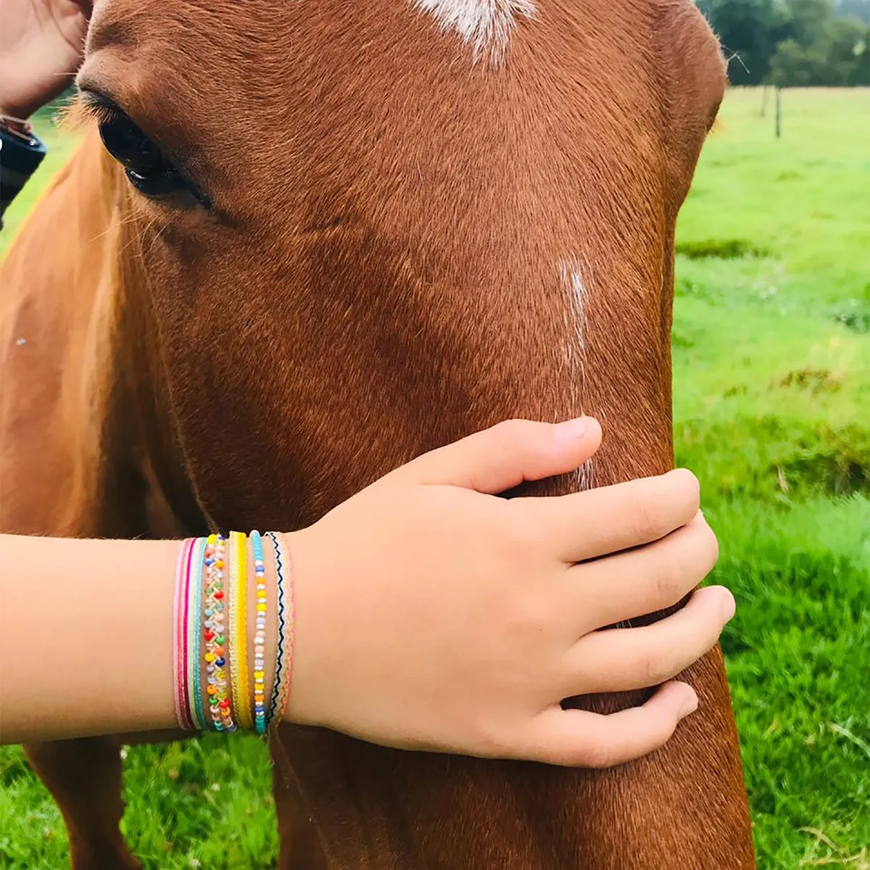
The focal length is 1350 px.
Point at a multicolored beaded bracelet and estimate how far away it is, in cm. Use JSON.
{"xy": [259, 635], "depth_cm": 37.4}
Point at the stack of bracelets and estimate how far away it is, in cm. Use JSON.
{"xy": [227, 634], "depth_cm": 37.6}
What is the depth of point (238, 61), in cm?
40.9
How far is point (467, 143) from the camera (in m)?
0.40
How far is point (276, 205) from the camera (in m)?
0.42
